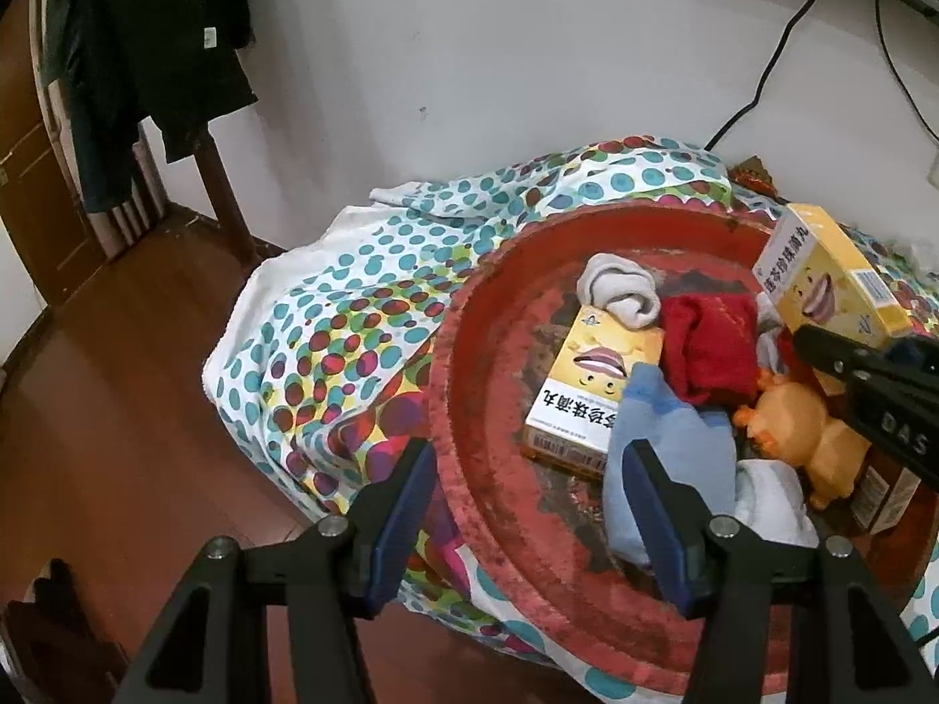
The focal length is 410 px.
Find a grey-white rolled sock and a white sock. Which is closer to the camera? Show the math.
Grey-white rolled sock: at (617, 286), depth ≈ 22.3 cm
White sock: at (768, 503), depth ≈ 13.6 cm
Comparison: 13.6 < 22.3
Closer to the camera: white sock
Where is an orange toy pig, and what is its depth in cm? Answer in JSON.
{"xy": [809, 429], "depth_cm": 16.5}
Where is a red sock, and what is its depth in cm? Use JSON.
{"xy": [708, 345], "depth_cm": 18.8}
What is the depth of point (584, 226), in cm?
29.2
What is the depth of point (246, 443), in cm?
37.6
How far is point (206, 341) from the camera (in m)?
1.013
